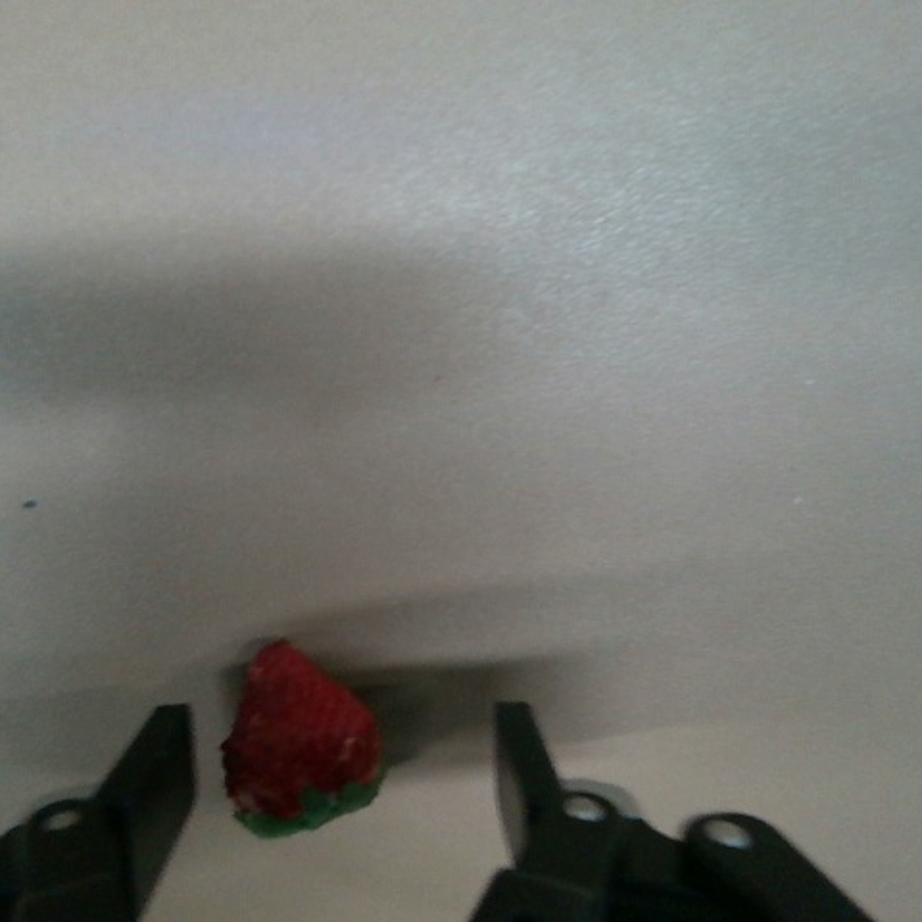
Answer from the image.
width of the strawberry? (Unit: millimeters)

A grasp on the strawberry requires a jaw opening of about 31 mm.

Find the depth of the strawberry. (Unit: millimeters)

In camera coordinates, the strawberry has a depth of 141 mm.

